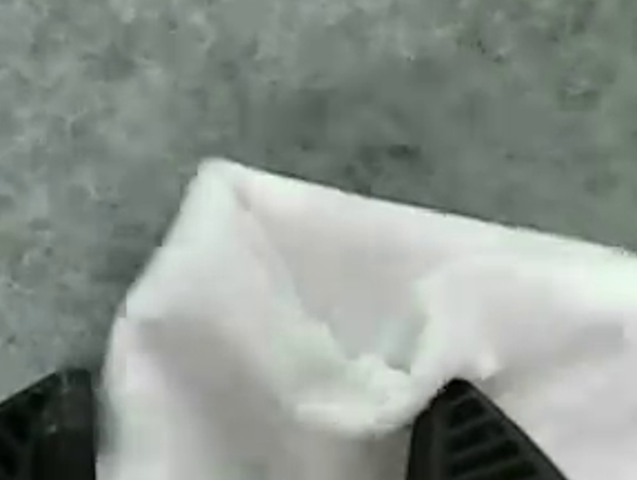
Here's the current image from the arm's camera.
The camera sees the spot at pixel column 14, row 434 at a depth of eleven centimetres.
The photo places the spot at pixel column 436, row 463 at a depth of eleven centimetres.
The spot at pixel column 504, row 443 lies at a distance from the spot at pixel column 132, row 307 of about four centimetres.
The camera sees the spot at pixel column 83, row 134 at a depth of eleven centimetres.
